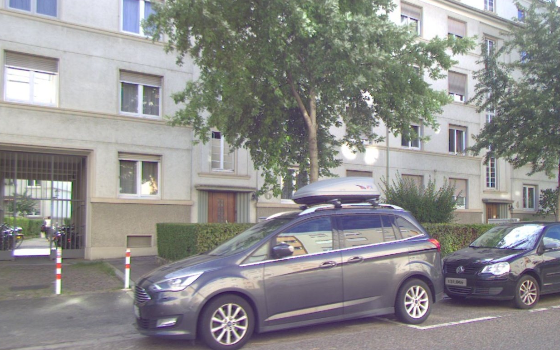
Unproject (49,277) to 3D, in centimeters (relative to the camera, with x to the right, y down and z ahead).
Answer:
(-575, 248, 1144)

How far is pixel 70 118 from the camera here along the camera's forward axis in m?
16.5

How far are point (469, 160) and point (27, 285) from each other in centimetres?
2339

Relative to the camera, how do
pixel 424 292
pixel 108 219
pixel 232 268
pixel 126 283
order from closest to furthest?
pixel 232 268
pixel 424 292
pixel 126 283
pixel 108 219

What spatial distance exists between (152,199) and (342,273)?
13.1 m

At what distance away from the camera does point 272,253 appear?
17.5 ft

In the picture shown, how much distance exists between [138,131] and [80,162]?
3.19m

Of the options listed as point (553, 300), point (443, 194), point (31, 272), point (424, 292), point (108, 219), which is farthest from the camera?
point (443, 194)

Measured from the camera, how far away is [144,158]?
1817 centimetres

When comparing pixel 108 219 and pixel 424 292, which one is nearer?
pixel 424 292

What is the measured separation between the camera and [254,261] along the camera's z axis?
17.4 ft

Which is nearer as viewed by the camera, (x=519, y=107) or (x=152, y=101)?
(x=519, y=107)

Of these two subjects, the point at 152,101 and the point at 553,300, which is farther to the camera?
the point at 152,101

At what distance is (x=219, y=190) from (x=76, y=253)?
19.4 feet

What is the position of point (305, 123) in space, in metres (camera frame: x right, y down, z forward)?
(0.78, -1.48, 13.58)

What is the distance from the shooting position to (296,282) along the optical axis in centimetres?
544

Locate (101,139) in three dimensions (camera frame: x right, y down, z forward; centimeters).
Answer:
(-650, -123, 1695)

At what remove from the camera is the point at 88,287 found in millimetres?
9808

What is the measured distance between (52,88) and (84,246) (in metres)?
5.50

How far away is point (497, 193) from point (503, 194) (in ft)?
2.38

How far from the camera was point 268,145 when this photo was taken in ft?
40.6

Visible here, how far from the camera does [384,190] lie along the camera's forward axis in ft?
62.3

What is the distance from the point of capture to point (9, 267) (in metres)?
13.4
